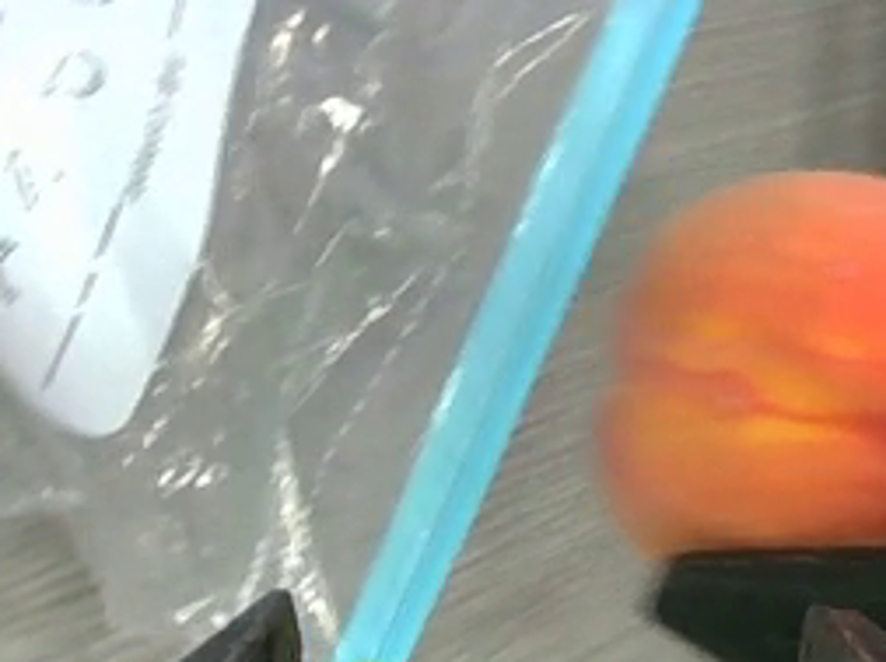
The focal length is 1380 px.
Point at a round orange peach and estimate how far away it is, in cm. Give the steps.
Pixel: (828, 359)
Edge pixels: (814, 172), (828, 543)
Apparent span = √((828 − 814)² + (543 − 172)²) = 371 px
True span ≈ 5.8 cm
Depth = focal length × true span ÷ apparent span = 1380 × 5.8 ÷ 371 = 21.6 cm
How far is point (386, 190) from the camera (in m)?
0.226
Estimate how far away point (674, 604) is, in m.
0.212
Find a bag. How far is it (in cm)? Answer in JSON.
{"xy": [138, 19], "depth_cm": 19.3}
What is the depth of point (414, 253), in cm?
22.9
